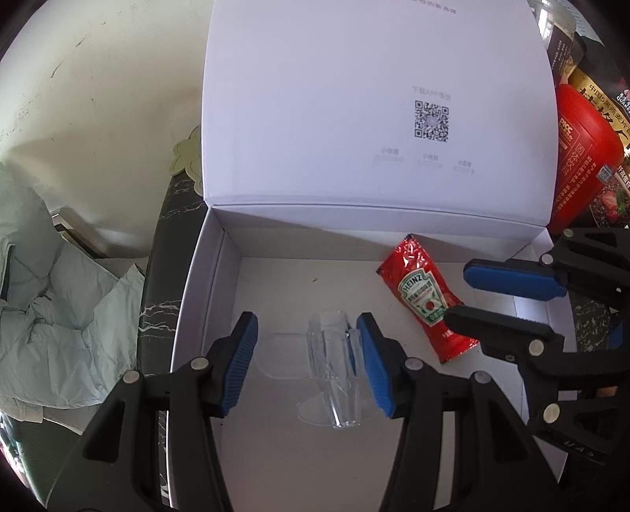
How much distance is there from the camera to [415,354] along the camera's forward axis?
12.9cm

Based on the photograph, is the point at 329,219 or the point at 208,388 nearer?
the point at 208,388

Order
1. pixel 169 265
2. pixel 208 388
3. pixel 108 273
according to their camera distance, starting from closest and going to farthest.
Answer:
pixel 208 388, pixel 169 265, pixel 108 273

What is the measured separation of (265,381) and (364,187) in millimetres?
119

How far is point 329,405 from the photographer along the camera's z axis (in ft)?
0.380

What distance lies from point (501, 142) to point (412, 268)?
0.304ft

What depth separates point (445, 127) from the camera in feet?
0.306

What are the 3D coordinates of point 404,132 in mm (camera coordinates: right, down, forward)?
(45, -56, 97)

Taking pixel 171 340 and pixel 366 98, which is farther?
pixel 171 340

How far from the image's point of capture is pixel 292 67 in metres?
0.088

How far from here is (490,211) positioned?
10.9cm

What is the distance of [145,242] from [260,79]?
0.592 metres

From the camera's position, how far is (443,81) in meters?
0.083

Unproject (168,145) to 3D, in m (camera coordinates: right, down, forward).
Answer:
(-0.219, -0.167, 0.308)

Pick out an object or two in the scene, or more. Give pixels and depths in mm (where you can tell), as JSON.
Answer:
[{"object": "open white box", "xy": [204, 276], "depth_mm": 112}, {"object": "clear plastic cup", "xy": [334, 366]}, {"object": "cream wall", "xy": [98, 99]}, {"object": "red Heinz ketchup packet", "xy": [425, 299], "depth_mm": 127}, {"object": "pale green quilt", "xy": [47, 292]}, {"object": "upright lid", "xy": [354, 99], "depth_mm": 93}]

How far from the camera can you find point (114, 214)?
0.413 meters

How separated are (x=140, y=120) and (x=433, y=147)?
0.374 metres

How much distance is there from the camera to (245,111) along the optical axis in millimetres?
98
